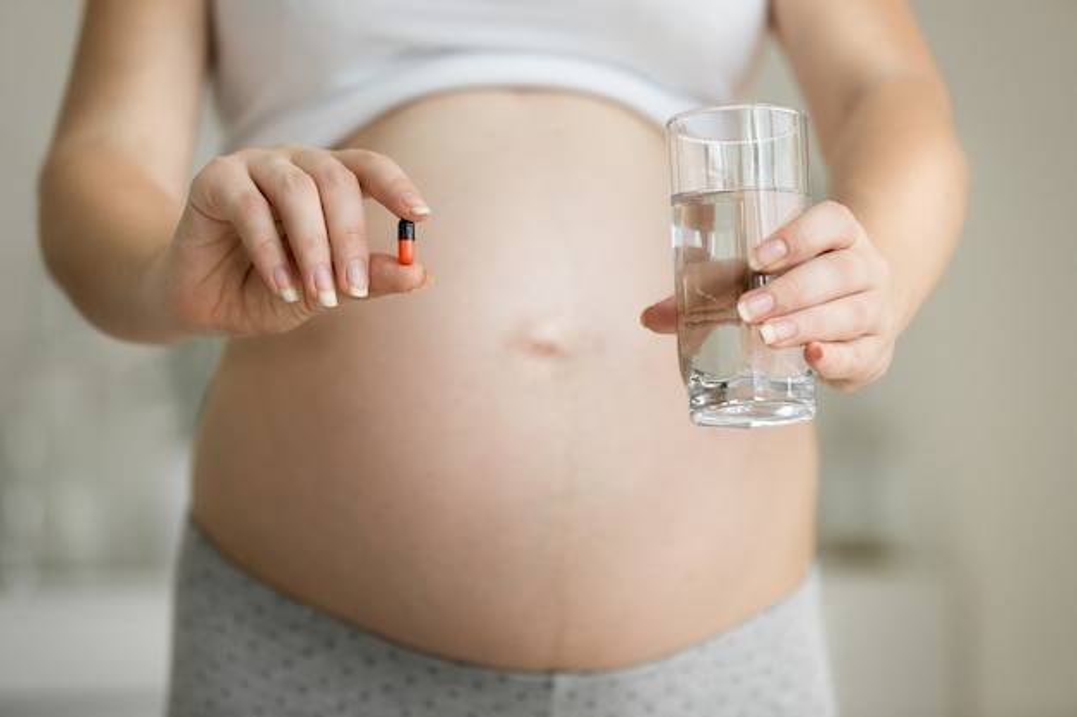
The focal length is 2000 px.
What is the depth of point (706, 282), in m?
0.874
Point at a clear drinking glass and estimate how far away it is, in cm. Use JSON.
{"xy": [714, 260], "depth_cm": 87.2}
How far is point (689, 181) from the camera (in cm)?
88.9
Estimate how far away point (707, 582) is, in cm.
111.3
